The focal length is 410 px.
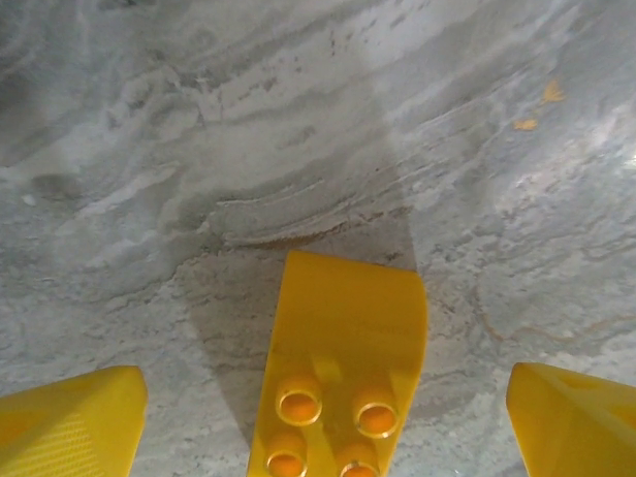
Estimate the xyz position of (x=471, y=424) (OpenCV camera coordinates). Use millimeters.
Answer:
(42, 51, 111)

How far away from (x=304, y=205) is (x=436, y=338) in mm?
47

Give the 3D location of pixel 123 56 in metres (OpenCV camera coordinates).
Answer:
(-0.039, -0.037, 0.081)

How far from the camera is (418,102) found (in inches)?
3.29

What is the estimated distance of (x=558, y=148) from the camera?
0.283 ft

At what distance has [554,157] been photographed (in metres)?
0.087

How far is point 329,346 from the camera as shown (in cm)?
8.1

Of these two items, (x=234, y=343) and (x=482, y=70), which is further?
(x=234, y=343)

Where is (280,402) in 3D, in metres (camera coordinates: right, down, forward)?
(-0.007, 0.032, 0.080)

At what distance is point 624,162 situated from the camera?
87mm

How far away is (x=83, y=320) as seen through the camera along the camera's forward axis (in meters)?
0.101

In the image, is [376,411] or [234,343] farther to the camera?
[234,343]

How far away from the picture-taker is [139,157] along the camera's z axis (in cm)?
8.7

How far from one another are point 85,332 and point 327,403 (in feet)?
0.211

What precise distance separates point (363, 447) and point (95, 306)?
72 millimetres

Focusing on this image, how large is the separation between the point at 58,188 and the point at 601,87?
0.118m

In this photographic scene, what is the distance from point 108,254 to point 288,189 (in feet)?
0.149

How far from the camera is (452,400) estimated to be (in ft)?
0.354

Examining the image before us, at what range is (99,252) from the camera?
9.5 centimetres

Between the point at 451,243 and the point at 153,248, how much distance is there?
6.9 centimetres
